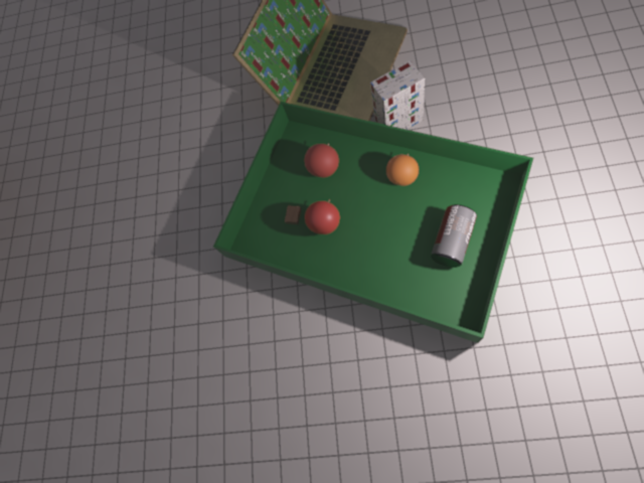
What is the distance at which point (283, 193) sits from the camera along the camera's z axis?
1.130m

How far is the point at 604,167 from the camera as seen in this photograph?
1.012 metres

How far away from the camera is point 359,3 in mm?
1297

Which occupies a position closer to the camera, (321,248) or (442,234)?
(442,234)

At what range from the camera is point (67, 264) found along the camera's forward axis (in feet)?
3.858

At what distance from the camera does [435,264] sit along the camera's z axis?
3.292 ft

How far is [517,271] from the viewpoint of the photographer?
0.970m

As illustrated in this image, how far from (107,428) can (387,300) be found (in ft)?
2.226

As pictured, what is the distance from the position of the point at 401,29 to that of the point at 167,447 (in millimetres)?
1164

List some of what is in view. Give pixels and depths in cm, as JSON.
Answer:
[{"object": "block", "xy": [293, 214], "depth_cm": 108.9}, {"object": "can", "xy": [454, 235], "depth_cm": 94.9}, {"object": "box", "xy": [398, 97], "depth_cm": 100.1}, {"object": "laptop", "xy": [317, 55], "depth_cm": 124.5}]

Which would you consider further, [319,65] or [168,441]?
[319,65]

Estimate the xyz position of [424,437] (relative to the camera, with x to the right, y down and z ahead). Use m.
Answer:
(0.199, 0.381, 0.895)

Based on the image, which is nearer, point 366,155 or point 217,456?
point 217,456

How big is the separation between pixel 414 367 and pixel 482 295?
20.9 centimetres

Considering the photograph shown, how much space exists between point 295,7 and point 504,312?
896 mm

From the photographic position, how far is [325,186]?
43.93 inches

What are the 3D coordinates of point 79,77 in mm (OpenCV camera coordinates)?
(-734, -496, 1394)

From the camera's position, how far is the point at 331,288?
3.179ft
